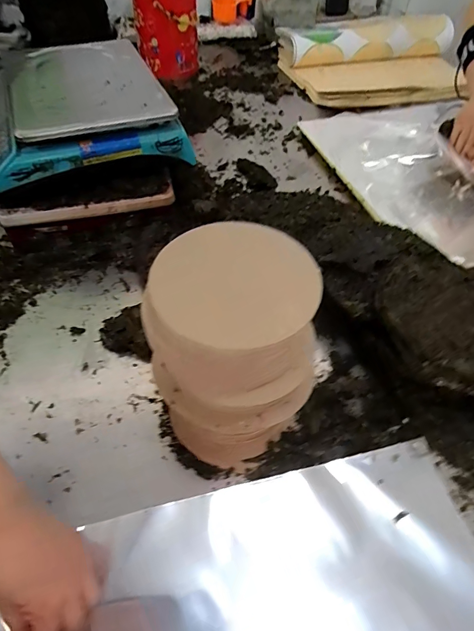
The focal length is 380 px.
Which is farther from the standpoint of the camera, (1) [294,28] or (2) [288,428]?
(1) [294,28]

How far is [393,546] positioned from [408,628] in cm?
6.7

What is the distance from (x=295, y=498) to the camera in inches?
15.98

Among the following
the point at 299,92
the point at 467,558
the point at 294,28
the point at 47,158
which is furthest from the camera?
the point at 294,28

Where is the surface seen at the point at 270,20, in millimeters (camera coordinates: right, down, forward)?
(105, -933, 1277)

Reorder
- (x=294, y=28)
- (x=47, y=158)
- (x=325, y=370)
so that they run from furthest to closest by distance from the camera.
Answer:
1. (x=294, y=28)
2. (x=47, y=158)
3. (x=325, y=370)

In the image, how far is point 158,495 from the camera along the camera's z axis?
401mm

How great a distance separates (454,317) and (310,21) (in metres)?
1.146

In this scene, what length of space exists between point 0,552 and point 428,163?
0.858 meters

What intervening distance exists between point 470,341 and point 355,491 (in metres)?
0.218

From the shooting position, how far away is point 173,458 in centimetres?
42.9

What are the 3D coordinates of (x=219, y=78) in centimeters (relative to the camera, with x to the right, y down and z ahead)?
(-5.0, -67.9, 114.5)

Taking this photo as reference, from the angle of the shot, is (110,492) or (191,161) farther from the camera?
(191,161)

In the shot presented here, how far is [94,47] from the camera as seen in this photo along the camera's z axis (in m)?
0.780

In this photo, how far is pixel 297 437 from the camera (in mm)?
435

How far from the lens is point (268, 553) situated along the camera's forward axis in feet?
1.235

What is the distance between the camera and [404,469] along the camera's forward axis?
16.63 inches

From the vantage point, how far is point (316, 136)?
94.4 cm

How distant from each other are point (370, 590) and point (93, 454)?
0.326 metres

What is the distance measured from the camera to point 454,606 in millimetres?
348

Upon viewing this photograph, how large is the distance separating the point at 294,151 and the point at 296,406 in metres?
0.689

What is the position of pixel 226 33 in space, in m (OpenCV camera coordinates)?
(-0.034, -0.904, 1.292)

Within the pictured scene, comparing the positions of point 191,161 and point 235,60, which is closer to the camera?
point 191,161
